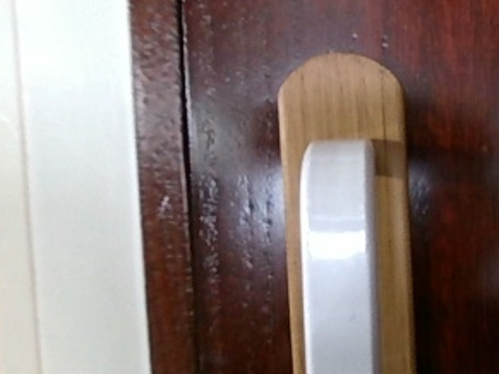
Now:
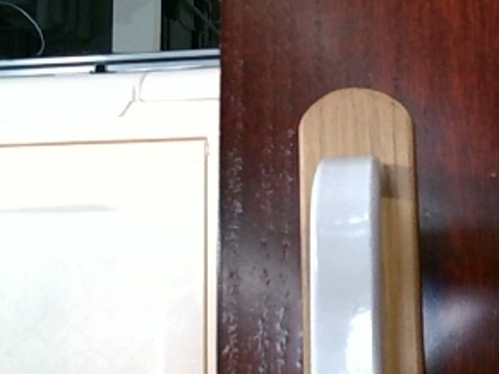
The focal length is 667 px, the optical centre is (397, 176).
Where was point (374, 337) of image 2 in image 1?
moved
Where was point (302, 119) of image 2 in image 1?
moved
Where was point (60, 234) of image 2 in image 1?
out of view
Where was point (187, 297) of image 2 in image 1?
out of view
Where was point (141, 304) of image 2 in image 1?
out of view
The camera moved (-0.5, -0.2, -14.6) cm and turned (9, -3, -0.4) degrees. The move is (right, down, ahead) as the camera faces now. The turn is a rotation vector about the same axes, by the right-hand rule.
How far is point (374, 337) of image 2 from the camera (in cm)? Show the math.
Same point in image 1: it moved, so can't triangulate
Estimated depth ≈ 12.8 cm
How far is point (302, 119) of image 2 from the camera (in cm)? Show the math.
Same point in image 1: it moved, so can't triangulate
Estimated depth ≈ 16.4 cm
